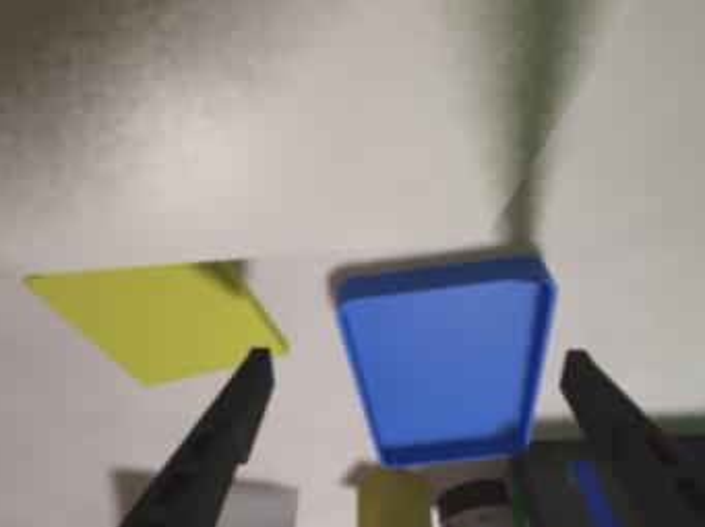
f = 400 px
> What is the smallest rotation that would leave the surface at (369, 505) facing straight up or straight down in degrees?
90 deg
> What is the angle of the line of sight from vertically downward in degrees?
41 deg
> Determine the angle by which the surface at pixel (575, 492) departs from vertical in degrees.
0 deg
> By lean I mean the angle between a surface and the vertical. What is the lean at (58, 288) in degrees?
90 deg
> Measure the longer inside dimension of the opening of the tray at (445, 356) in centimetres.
12.6 cm
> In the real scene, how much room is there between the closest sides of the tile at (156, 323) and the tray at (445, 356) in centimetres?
2.5 cm
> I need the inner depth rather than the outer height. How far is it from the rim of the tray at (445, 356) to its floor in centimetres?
0.9 cm
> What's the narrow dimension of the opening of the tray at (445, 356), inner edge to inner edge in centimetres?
7.3 cm
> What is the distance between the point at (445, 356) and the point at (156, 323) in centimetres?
11.4 cm
